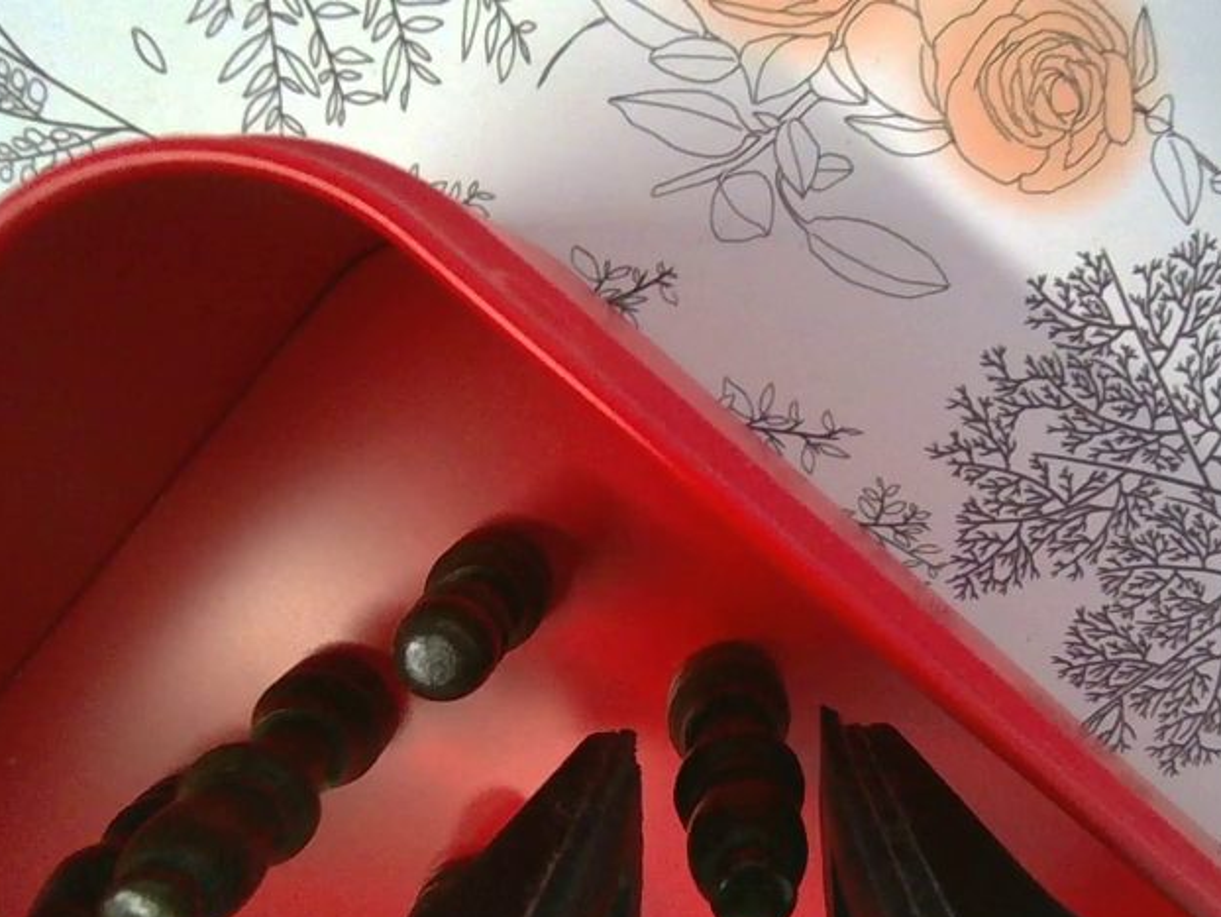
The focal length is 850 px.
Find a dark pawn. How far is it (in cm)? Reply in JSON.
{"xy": [240, 819], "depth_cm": 8.3}
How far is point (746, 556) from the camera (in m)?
0.115
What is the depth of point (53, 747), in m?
0.115
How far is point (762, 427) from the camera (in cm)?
11.5
